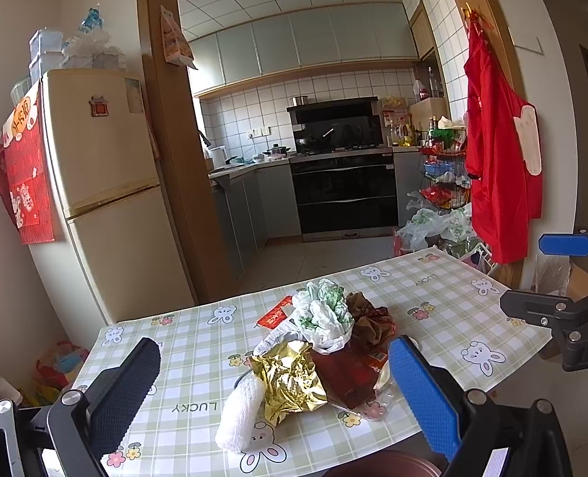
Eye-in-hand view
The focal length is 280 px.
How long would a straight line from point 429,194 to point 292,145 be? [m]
I'd say 1.572 metres.
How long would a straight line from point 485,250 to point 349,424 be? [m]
I'd say 1.255 metres.
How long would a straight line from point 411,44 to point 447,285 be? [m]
I'd say 2.476 metres.
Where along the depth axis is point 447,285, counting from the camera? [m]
Around 0.716 metres.
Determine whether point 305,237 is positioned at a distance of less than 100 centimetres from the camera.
no
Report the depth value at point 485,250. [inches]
Somewhere near 47.8 inches.
